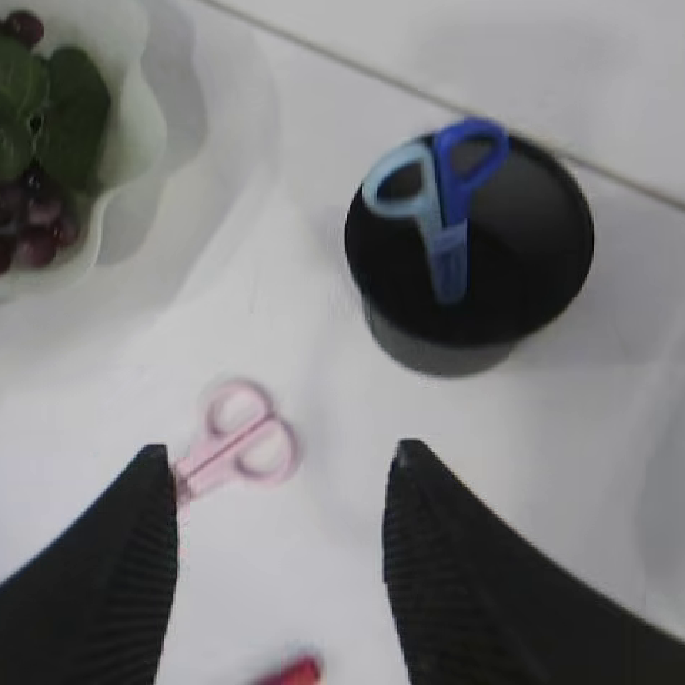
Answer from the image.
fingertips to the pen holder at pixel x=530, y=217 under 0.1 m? No
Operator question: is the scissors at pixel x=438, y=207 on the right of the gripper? Yes
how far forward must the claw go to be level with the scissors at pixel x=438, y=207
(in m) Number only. 0.150
